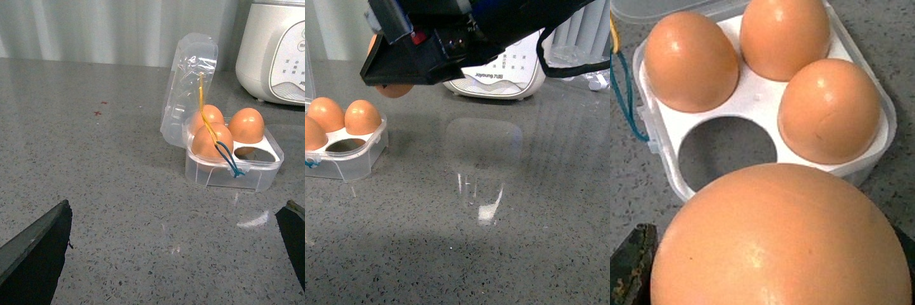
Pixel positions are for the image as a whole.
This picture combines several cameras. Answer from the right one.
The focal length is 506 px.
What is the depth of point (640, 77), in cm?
22.9
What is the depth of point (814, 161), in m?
0.200
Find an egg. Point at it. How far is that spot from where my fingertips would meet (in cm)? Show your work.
Where the fingertips would meet: at (752, 241), depth ≈ 10.0 cm
Egg: at (779, 293), depth ≈ 6.8 cm
Forward = object depth - fingertip depth = 6.8 - 10.0 = -3.2 cm
Right of the fingertips ≈ 0.1 cm
Down from the fingertips ≈ 0.0 cm
Straight-line distance = √(forward² + right² + down²) = √((-3.2)² + 0.1² + 0.0²) = 3.2 cm
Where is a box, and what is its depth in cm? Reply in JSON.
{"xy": [676, 179], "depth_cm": 19.9}
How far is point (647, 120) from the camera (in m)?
0.217
